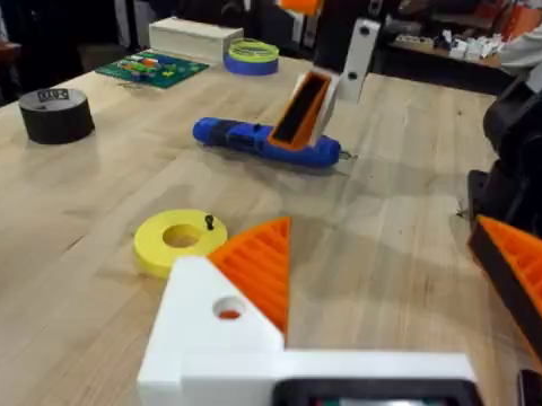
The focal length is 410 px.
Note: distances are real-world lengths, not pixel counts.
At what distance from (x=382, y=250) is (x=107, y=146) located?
394 mm

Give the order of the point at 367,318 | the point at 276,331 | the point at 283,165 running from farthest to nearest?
the point at 283,165, the point at 367,318, the point at 276,331

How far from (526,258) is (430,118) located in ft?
2.029

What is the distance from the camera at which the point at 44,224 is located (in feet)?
1.420

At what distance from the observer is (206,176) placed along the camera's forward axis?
0.530 meters

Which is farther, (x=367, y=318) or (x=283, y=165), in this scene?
(x=283, y=165)

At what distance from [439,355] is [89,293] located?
33.0 cm

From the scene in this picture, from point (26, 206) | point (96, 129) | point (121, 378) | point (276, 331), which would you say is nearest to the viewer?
point (276, 331)

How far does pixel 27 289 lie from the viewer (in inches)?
14.22

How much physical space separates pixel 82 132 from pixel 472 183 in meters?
0.539

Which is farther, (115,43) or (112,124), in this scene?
(115,43)

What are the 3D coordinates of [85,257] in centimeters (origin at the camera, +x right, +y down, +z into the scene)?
(-17.7, 5.2, 39.8)

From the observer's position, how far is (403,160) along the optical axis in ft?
1.974

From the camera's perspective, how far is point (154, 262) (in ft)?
1.230

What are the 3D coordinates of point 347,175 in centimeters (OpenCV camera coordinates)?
(10.4, -3.8, 55.7)

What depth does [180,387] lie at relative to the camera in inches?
4.31

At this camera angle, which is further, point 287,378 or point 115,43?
point 115,43

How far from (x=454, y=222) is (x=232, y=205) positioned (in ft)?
0.867

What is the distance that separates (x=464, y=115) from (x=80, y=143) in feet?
2.162

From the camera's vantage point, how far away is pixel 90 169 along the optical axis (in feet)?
1.721

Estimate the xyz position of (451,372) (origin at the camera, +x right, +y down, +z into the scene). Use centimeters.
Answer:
(4.4, 4.1, 9.8)

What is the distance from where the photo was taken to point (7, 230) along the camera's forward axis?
0.421 metres

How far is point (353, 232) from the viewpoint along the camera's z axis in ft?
1.496
